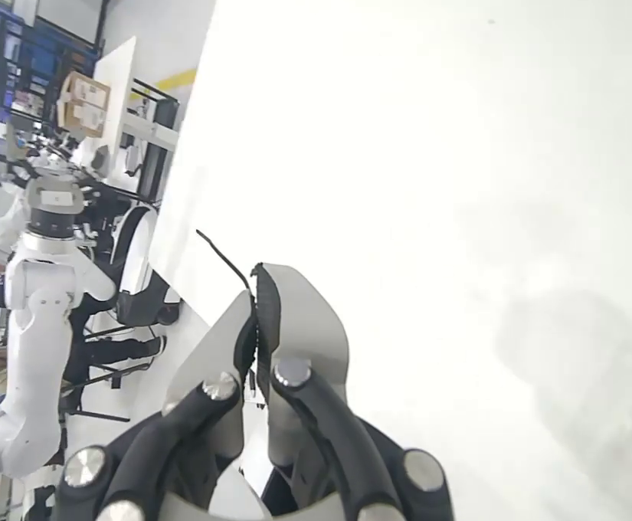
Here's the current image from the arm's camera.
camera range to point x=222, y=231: 50.4 cm
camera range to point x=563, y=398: 21.2 cm
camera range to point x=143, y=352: 206.4 cm
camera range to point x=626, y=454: 19.1 cm
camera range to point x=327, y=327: 10.2 cm
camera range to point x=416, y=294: 28.4 cm
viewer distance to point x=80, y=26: 407.8 cm
